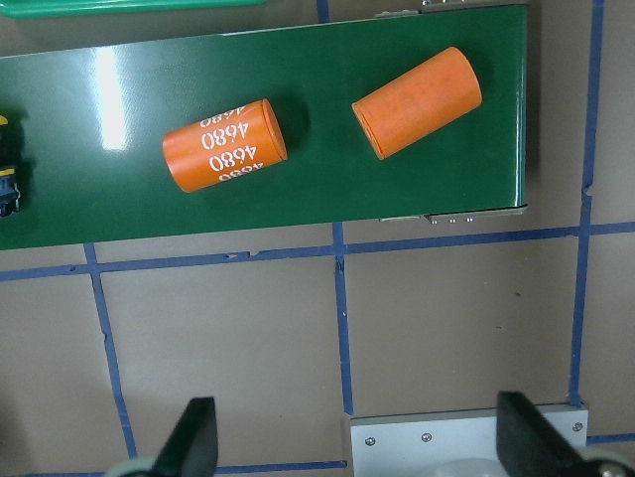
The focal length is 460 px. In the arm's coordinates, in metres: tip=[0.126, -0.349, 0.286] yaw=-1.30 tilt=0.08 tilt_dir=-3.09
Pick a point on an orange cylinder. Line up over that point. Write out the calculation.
Orange cylinder: pixel (440, 89)
Spot straight below the gripper: (337, 240)
Error right in the picture ≈ 0.070 m
Error up in the picture ≈ 0.127 m
Picture right, in the arm's axes = (cos(yaw), sin(yaw)) = (cos(-1.30), sin(-1.30)) = (0.267, -0.964)
Picture up, in the arm's axes = (-sin(yaw), cos(yaw)) = (0.964, 0.267)
Move = error right · picture right + error up · picture up = 0.070 · (0.267, -0.964) + 0.127 · (0.964, 0.267) = (0.141, -0.034) m
New position = tip + move = (0.126, -0.349) + (0.141, -0.034) = (0.267, -0.383) m
Distance to move = √(0.141² + (-0.034)²) = 0.145 m
Lined up before the move (within 0.02 m)? 0.145 ≥ 0.02, so no
